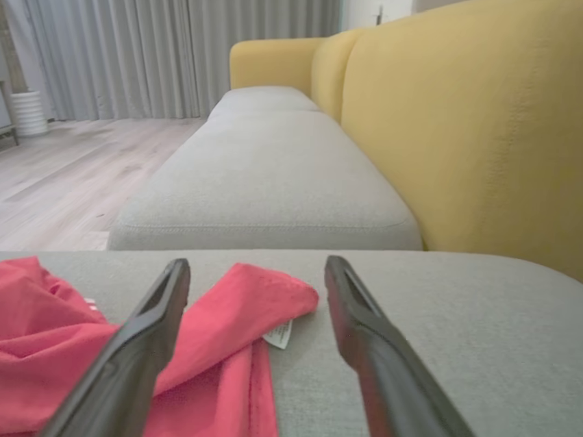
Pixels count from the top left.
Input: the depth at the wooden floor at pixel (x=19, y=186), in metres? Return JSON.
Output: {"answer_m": 1.640}
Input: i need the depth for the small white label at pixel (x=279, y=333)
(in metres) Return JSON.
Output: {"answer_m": 0.263}
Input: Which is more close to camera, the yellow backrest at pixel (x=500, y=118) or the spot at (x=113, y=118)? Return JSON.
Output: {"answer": "yellow backrest at pixel (x=500, y=118)"}
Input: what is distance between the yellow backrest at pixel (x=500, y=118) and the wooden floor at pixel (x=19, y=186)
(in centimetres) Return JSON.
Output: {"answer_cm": 207.0}
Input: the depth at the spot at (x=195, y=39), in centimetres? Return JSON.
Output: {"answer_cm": 322.8}
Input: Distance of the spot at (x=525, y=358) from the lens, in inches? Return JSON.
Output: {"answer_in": 10.5}
